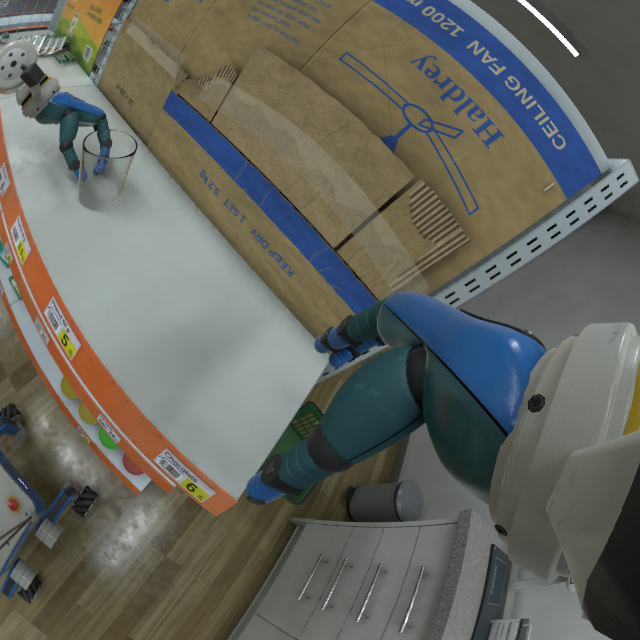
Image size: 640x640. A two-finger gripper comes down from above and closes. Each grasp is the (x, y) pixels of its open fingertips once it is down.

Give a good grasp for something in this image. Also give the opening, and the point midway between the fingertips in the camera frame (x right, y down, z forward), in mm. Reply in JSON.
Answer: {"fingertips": [[72, 168], [132, 176]], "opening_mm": 88, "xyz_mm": [-277, -188, 237]}

